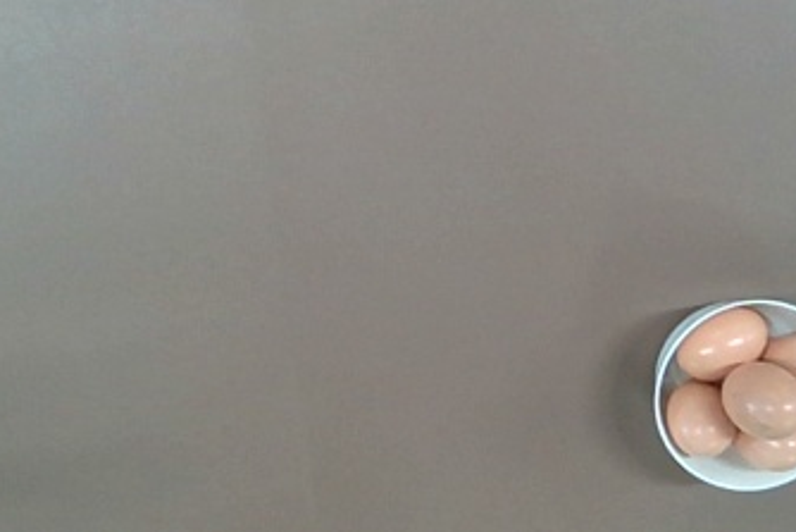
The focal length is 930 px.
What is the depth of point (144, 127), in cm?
56.3
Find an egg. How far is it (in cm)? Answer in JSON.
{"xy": [730, 342], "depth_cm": 54.7}
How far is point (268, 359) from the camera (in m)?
0.59
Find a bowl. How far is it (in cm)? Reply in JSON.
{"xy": [725, 468], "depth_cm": 55.6}
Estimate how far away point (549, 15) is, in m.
0.56
